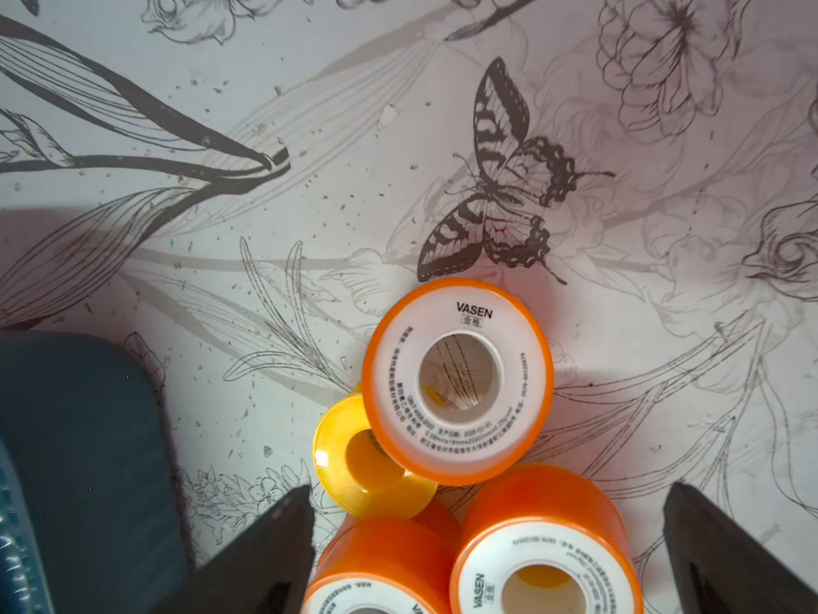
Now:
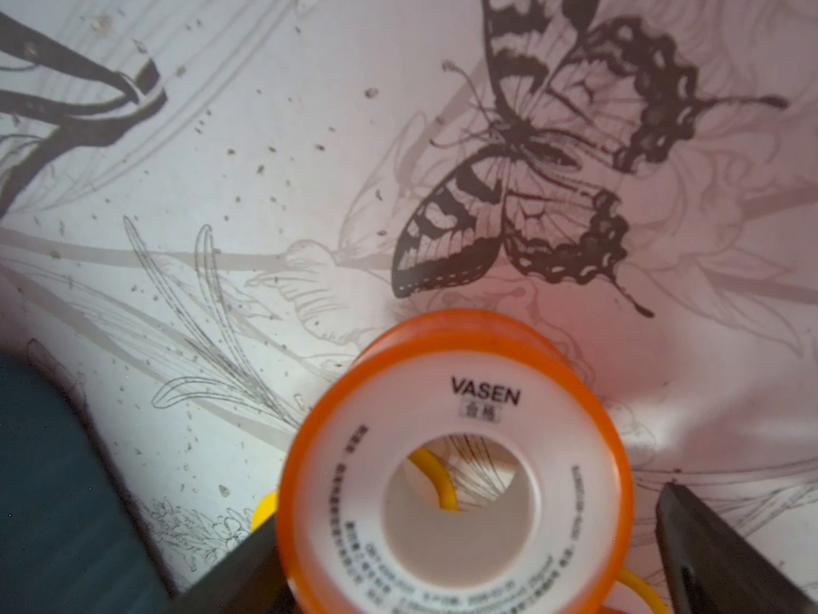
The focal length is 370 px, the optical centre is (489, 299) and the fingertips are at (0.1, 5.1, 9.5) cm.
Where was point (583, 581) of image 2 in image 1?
[528, 422]
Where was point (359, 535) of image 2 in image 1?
[405, 391]
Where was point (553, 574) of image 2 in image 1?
[512, 418]
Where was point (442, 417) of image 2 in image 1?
[451, 323]
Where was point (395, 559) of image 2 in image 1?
[424, 405]
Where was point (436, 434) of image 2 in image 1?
[448, 334]
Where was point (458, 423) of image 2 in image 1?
[460, 327]
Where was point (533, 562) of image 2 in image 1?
[501, 411]
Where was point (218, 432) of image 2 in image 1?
[274, 397]
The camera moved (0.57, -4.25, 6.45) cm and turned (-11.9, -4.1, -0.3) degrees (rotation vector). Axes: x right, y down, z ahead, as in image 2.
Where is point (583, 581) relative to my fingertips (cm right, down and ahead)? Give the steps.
Match in image 1: (528, 422)
Lens distortion: small
Without the rotation = (528, 422) rotated by (11.9, 4.1, 0.3) degrees = (552, 342)
Parallax in y = 342 - 581 = -239 px
Pixels from centre = 342 - 299 = 43 px
Depth = (focal length * move down - pixels from centre * move ahead) / parallax = (370 * (-4.25) - 43 * 6.45) / (-239) = (-1572.5 - 277.35) / (-239) = -1849.85 / (-239) = 7.7 cm
Right of the camera ≈ 2.0 cm
Down from the camera ≈ 5.5 cm
Offset = (right, down, depth) - fingertips = (2.0, 5.5, 7.7) - (0.1, 5.1, 9.5) = (1.9, 0.4, -1.8) cm
Would the fingertips close on that exact spot? yes
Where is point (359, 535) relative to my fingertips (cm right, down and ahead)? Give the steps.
Match in image 1: (405, 391)
Lens distortion: small
Without the rotation = (405, 391) rotated by (11.9, 4.1, 0.3) degrees = (434, 311)
Parallax in y = 311 - 535 = -224 px
Pixels from centre = 311 - 299 = 12 px
Depth = (focal length * move down - pixels from centre * move ahead) / parallax = (370 * (-4.25) - 12 * 6.45) / (-224) = (-1572.5 - 77.4) / (-224) = -1649.9 / (-224) = 7.4 cm
Right of the camera ≈ -2.6 cm
Down from the camera ≈ 4.4 cm
Offset = (right, down, depth) - fingertips = (-2.6, 4.4, 7.4) - (0.1, 5.1, 9.5) = (-2.7, -0.7, -2.1) cm
Would the fingertips close on that exact spot? maybe
